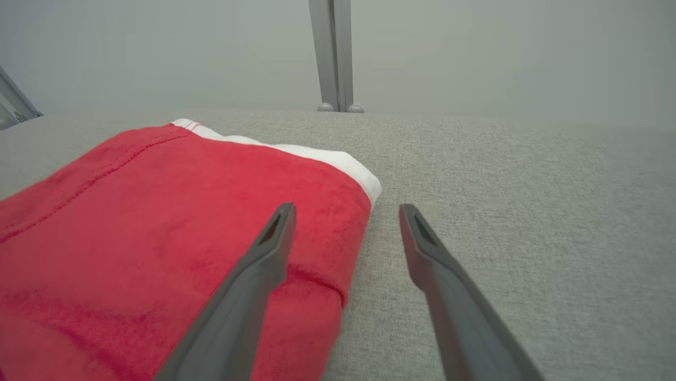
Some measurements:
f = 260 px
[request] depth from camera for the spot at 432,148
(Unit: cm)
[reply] ~24.3 centimetres
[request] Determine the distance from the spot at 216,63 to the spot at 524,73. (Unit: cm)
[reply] ~65.3 centimetres
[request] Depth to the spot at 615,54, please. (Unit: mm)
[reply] ~440 millimetres
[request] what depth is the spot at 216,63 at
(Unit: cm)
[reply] ~59.7 centimetres
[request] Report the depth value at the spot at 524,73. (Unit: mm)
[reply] ~494 millimetres
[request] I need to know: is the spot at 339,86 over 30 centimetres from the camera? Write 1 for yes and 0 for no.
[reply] 1
